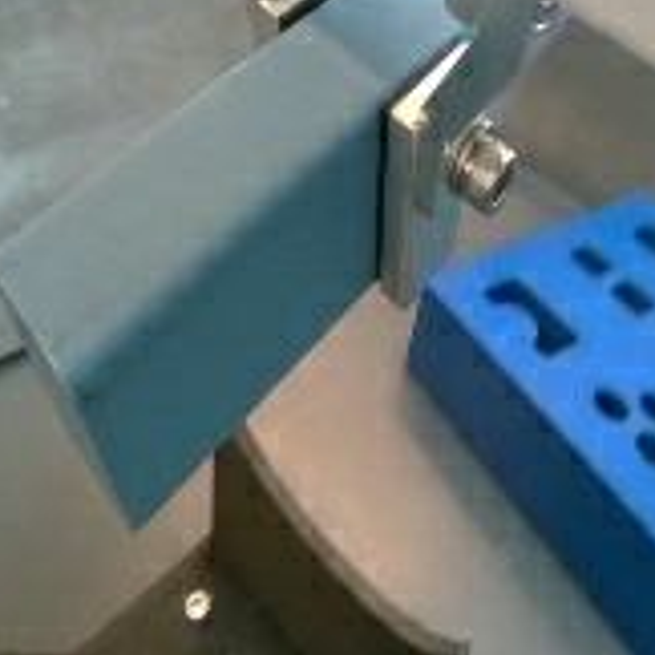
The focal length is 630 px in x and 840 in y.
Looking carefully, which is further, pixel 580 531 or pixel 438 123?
pixel 580 531

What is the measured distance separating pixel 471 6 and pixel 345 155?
3.3 cm

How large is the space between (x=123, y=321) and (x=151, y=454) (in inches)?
0.90

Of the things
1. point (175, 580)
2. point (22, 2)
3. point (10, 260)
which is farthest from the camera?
point (22, 2)

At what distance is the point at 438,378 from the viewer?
1.219ft

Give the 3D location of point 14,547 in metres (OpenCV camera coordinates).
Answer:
(-0.140, 0.074, 0.280)

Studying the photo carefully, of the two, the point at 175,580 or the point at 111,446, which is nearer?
the point at 111,446

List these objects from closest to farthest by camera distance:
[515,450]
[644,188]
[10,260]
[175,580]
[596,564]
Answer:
[10,260], [175,580], [596,564], [515,450], [644,188]

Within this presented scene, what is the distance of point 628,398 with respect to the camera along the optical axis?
32.6cm

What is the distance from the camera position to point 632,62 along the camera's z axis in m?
0.52

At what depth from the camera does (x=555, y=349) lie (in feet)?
1.20

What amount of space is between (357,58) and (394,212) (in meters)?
0.02

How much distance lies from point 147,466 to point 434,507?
0.792 feet

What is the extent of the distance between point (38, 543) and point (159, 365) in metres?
0.22

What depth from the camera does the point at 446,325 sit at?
0.36 m

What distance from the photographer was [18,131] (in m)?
0.36

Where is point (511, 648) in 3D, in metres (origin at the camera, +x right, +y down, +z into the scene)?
(0.084, 0.110, 0.285)

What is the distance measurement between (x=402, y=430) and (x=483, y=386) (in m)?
0.05

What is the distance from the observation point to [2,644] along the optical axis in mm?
253

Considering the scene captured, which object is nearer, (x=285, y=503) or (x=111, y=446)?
(x=111, y=446)

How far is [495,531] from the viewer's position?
1.066 ft

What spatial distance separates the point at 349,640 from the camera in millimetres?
233

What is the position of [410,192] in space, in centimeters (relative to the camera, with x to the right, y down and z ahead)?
(1.6, -2.0, 12.4)
